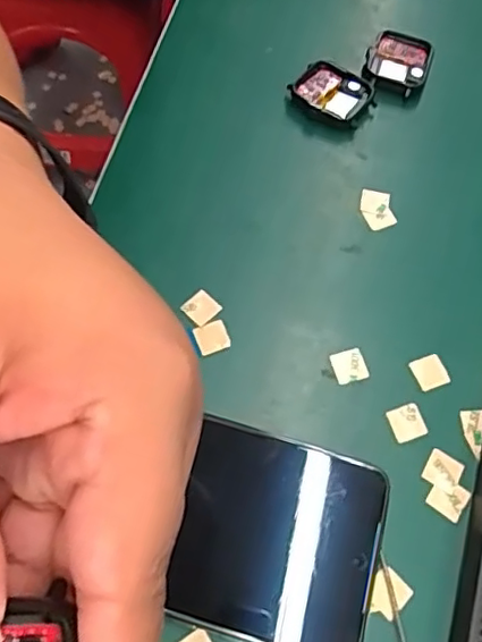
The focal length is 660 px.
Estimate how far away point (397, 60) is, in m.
0.41
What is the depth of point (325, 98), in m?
0.39
